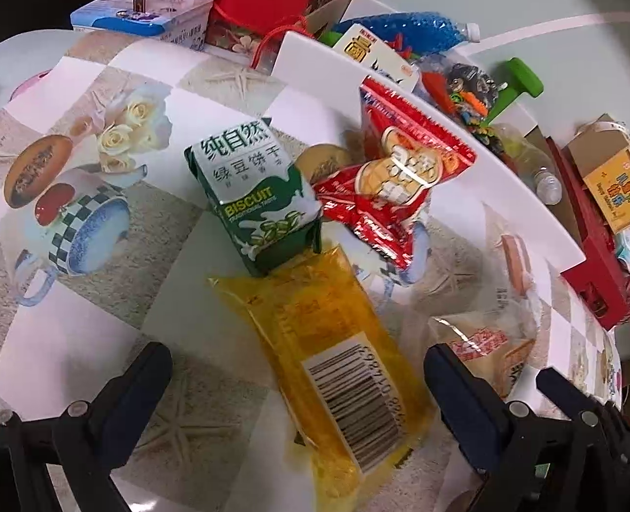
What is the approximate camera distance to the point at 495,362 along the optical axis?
116mm

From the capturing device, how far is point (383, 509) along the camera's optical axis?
0.114m

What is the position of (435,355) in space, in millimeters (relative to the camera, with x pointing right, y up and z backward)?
(46, -37, -102)

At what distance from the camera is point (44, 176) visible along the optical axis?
0.110 metres

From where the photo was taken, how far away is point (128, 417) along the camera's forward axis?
0.067m

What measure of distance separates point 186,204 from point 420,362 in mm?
153

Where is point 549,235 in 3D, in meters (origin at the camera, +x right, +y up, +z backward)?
(0.259, 0.023, -0.254)

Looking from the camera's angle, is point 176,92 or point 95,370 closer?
point 95,370

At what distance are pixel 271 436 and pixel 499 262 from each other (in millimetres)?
208

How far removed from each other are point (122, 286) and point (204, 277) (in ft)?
0.127

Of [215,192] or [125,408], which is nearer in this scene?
[125,408]

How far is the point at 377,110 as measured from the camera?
13.5 cm

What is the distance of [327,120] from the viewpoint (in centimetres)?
18.7

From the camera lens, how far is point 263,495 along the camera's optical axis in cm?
10.0

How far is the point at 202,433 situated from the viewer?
0.103 m

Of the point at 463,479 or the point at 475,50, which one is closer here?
the point at 463,479

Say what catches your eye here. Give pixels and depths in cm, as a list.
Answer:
- green biscuit box (256, 198): 12.6 cm
- yellow packet (336, 374): 9.1 cm

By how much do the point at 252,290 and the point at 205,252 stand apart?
43 millimetres
